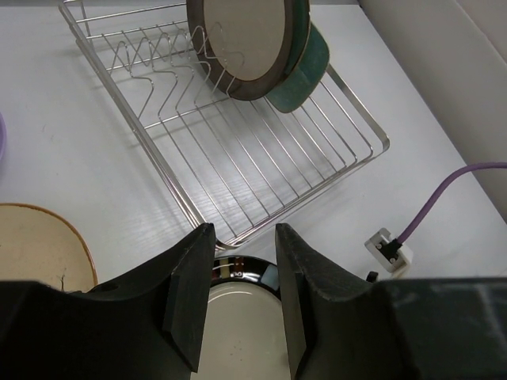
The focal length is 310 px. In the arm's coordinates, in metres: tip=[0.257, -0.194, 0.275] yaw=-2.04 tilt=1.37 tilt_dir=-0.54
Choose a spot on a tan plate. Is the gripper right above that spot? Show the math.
Tan plate: pixel (43, 249)
Going straight down, the gripper lands at: (180, 302)
Offset right in the image: about -0.156 m
Offset up in the image: about 0.047 m
Image right, in the arm's axes = (cos(yaw), sin(yaw)) = (cos(-2.04), sin(-2.04)) = (-0.452, -0.892)
Image up, in the arm's axes = (-sin(yaw), cos(yaw)) = (0.892, -0.452)
Move = offset right * image right + offset up * image up = -0.156 * (-0.452, -0.892) + 0.047 * (0.892, -0.452) = (0.112, 0.118) m
New position = tip + move = (0.257, -0.194) + (0.112, 0.118) = (0.369, -0.076) m
Distance to move = sqrt(0.112^2 + 0.118^2) = 0.163 m
Lined up (within 0.02 m)? 0.163 >= 0.02, so no
